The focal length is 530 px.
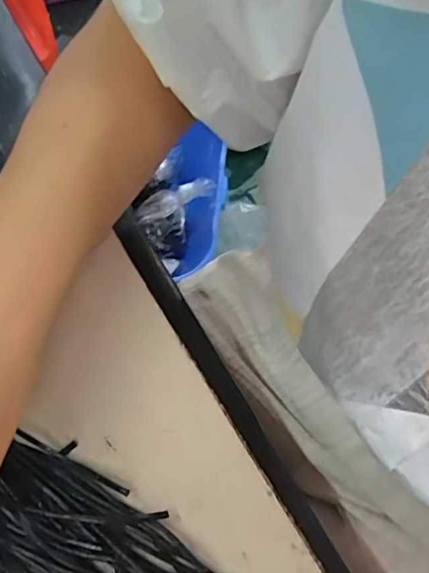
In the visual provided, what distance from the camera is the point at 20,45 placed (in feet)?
1.513

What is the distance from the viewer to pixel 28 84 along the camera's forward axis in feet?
1.416

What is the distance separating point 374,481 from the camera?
339 millimetres

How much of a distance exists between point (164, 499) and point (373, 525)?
0.179m

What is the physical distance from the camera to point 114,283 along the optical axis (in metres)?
0.294

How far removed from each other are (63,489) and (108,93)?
0.618 ft

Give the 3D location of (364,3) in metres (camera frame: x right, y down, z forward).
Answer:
(0.050, -0.099, 0.227)

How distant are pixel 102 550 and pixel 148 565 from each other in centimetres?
2.0

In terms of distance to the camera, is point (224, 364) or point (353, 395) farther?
point (224, 364)

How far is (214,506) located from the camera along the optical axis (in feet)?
0.762

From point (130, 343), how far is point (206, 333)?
131 millimetres

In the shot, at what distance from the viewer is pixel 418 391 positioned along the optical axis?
268 mm

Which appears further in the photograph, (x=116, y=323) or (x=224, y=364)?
(x=224, y=364)

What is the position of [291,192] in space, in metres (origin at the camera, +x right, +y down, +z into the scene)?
(0.033, -0.042, 0.281)

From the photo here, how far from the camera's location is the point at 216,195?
123.1cm

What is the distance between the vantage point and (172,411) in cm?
25.5

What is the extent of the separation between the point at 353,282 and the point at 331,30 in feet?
0.336

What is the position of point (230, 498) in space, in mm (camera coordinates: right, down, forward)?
(7, 99, 237)

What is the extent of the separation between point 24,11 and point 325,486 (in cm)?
66.5

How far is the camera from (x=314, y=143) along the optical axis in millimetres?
262
